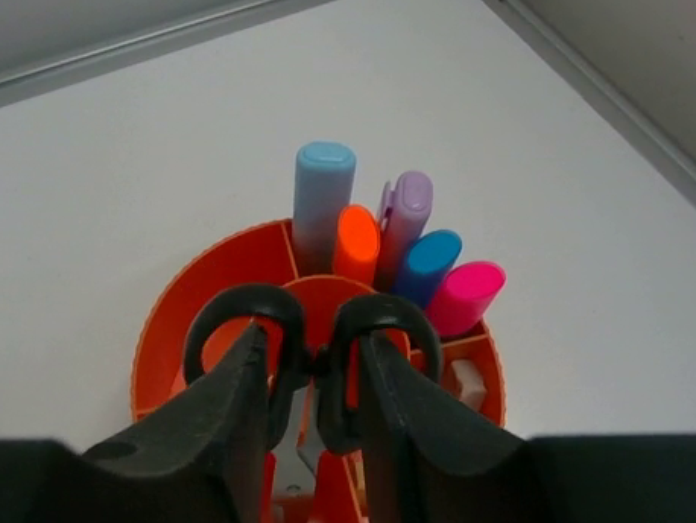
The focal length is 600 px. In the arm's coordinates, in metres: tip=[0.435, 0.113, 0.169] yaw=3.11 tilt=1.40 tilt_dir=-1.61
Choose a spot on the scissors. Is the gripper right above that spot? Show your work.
Scissors: pixel (304, 371)
Going straight down, the gripper lands at: (312, 341)
Gap right in the image ≈ -0.002 m
Gap up in the image ≈ -0.009 m
Image right, in the arm's axes = (cos(yaw), sin(yaw)) = (cos(3.11), sin(3.11)) = (-1.000, 0.032)
Image up, in the arm's axes = (-sin(yaw), cos(yaw)) = (-0.032, -1.000)
Move = gap right * image right + gap up * image up = -0.002 * (-1.000, 0.032) + (-0.009) * (-0.032, -1.000) = (0.002, 0.009) m
Target = tip + move = (0.435, 0.113) + (0.002, 0.009) = (0.437, 0.122) m
Length of the move = sqrt(0.002^2 + 0.009^2) = 0.009 m
Lined up (within 0.02 m)? 0.009 < 0.02, so yes
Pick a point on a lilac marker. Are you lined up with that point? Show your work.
Lilac marker: pixel (406, 206)
Going straight down, the gripper lands at: (312, 341)
Gap right in the image ≈ 0.036 m
Gap up in the image ≈ 0.070 m
Image right, in the arm's axes = (cos(yaw), sin(yaw)) = (cos(3.11), sin(3.11)) = (-1.000, 0.032)
Image up, in the arm's axes = (-sin(yaw), cos(yaw)) = (-0.032, -1.000)
Move = gap right * image right + gap up * image up = 0.036 * (-1.000, 0.032) + 0.070 * (-0.032, -1.000) = (-0.038, -0.069) m
Target = tip + move = (0.435, 0.113) + (-0.038, -0.069) = (0.397, 0.044) m
Length of the move = sqrt((-0.038)^2 + (-0.069)^2) = 0.079 m
Lined up (within 0.02 m)? 0.079 >= 0.02, so no
